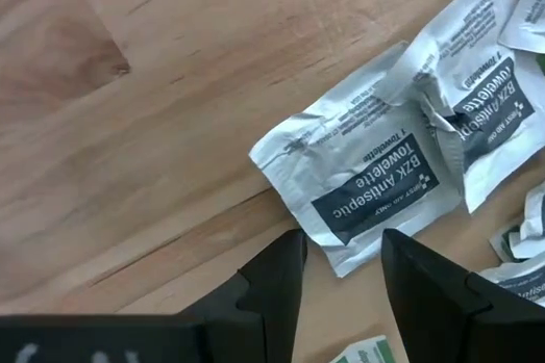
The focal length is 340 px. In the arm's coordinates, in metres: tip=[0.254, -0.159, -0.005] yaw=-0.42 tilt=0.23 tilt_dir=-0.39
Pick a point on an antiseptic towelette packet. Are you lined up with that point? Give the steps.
Antiseptic towelette packet: at (358, 179)
Spot straight below the gripper: (345, 245)
Offset right in the picture ≈ 0.001 m
Offset up in the picture ≈ 0.025 m
Picture right, in the arm's axes = (cos(yaw), sin(yaw)) = (cos(-0.42), sin(-0.42)) = (0.913, -0.408)
Picture up, in the arm's axes = (-sin(yaw), cos(yaw)) = (0.408, 0.913)
Move = offset right * picture right + offset up * picture up = 0.001 * (0.913, -0.408) + 0.025 * (0.408, 0.913) = (0.011, 0.022) m
Target = tip + move = (0.254, -0.159) + (0.011, 0.022) = (0.265, -0.137) m
Distance to move = sqrt(0.011^2 + 0.022^2) = 0.025 m
Lined up (within 0.02 m)? 0.025 >= 0.02, so no
